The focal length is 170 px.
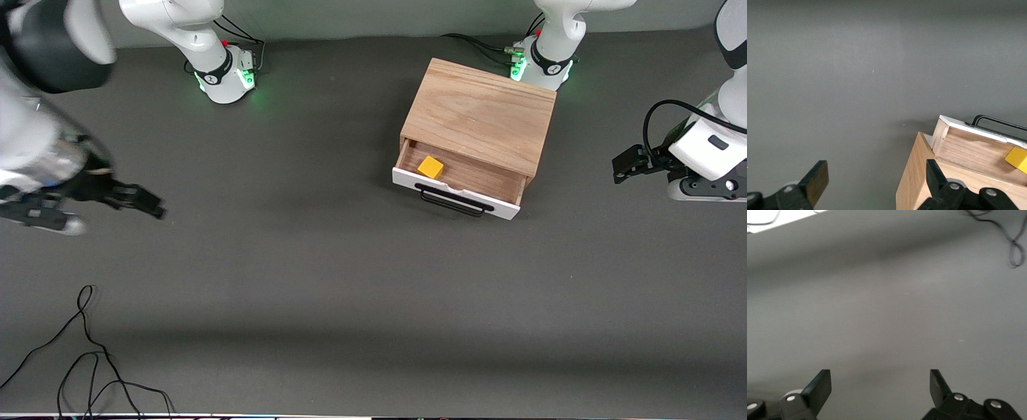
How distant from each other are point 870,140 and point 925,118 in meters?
0.204

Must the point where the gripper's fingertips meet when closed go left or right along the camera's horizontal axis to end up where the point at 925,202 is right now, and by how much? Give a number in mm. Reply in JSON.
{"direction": "right", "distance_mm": 29}

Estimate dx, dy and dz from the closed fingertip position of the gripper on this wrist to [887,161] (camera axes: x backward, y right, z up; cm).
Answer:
(-43.9, 0.8, -13.1)

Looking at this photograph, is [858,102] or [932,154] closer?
[932,154]

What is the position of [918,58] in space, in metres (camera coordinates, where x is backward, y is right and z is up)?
(-0.538, 0.094, 0.154)

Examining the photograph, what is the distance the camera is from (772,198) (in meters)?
0.103

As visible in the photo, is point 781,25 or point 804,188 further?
point 781,25

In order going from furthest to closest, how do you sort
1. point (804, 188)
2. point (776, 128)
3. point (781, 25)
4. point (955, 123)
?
point (776, 128) → point (781, 25) → point (955, 123) → point (804, 188)

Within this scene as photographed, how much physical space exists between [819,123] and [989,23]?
2.079 ft

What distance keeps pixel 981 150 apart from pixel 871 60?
0.414 meters

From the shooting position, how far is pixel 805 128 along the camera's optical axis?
590 millimetres

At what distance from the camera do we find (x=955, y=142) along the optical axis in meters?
0.451

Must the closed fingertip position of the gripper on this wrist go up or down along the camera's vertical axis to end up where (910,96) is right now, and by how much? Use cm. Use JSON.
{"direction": "up", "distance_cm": 9.8}

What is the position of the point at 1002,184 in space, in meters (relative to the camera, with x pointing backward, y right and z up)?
(-0.376, 0.255, -0.174)

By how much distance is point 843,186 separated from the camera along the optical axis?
0.625 metres

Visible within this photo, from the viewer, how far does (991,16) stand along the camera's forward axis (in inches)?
20.12

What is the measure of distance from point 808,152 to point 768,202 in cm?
56.0

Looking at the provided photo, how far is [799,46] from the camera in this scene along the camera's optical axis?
54.1 centimetres

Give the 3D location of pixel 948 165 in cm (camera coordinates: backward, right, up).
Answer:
(-37.3, 13.3, -12.9)

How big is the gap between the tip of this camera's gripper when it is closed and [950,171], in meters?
0.271

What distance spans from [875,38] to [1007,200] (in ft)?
1.722

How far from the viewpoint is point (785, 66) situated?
1.815 ft

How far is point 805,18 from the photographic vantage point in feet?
1.727

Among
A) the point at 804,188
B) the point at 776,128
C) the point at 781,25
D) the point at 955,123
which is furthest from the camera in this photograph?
the point at 776,128

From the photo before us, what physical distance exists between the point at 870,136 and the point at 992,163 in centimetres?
37.1

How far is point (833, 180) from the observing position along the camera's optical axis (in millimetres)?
622
